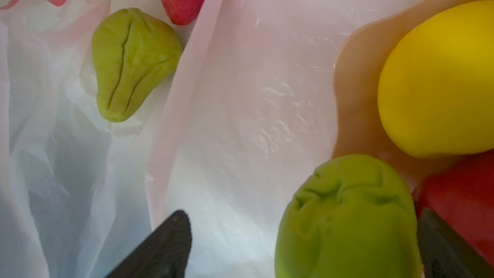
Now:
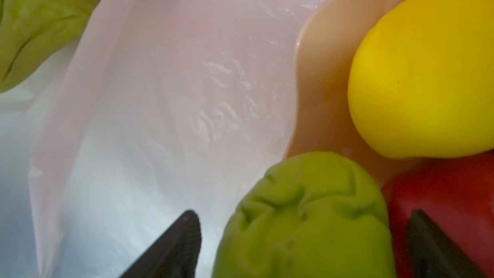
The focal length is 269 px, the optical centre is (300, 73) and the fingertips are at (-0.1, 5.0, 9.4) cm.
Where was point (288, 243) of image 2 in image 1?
[328, 218]
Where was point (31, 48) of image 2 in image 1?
[140, 87]
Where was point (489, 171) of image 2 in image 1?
out of view
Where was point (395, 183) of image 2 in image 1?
[426, 181]
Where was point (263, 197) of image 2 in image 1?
[311, 188]
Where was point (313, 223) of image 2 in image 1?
[346, 204]
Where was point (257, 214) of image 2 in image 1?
[306, 200]
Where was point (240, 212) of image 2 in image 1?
[295, 199]
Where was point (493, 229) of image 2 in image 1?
out of view
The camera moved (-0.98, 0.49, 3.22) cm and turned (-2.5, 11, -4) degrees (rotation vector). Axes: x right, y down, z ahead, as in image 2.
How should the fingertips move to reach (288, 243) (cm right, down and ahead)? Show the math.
In image 1: (328, 218)
Lens distortion: small, but non-square pixels can throw off triangulation
Estimated depth ≈ 7.7 cm
Right of the camera ≈ -0.3 cm
Down from the camera ≈ 4.6 cm
Offset = (right, down, depth) - fingertips = (-0.3, 4.6, 7.7) - (-0.1, 5.0, 9.4) = (-0.2, -0.4, -1.7) cm
Is that point where the fingertips would close? maybe
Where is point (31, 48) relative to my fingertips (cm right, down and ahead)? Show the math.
In image 1: (140, 87)
Lens distortion: small
Without the rotation = (140, 87) rotated by (2.5, -11, 4) degrees = (60, 62)
Disparity in x = 60 - 31 = 29 px
Pixels from centre = 60 - 300 = -240 px
Depth = (focal length * move right - pixels from centre * move ahead) / disparity = (269 * (-0.98) - (-240) * 3.22) / 29 = (-263.62 - (-772.8)) / 29 = 509.18 / 29 = 17.6 cm
Right of the camera ≈ -17.7 cm
Down from the camera ≈ -1.5 cm
Offset = (right, down, depth) - fingertips = (-17.7, -1.5, 17.6) - (-0.1, 5.0, 9.4) = (-17.6, -6.5, 8.2) cm
Is that point where the fingertips would close? no
